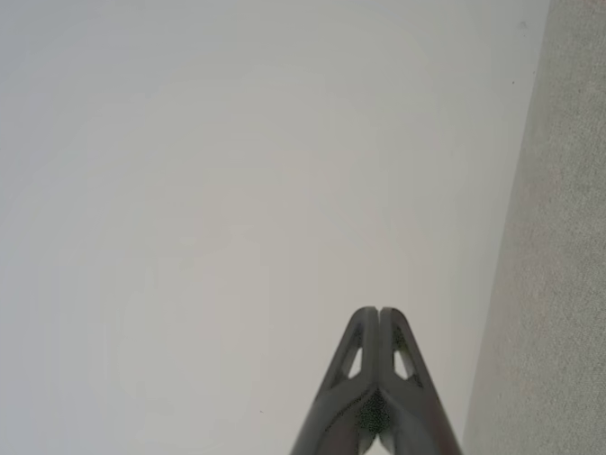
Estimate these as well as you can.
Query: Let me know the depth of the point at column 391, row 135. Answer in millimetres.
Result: 555mm
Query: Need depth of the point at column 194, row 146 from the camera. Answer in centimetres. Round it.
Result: 58cm
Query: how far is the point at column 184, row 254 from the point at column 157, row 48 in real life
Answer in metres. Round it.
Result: 0.26m
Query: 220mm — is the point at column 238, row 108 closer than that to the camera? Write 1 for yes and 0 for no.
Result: 0
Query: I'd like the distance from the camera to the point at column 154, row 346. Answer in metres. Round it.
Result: 0.69m
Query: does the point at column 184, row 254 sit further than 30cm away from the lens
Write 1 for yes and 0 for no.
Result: 1
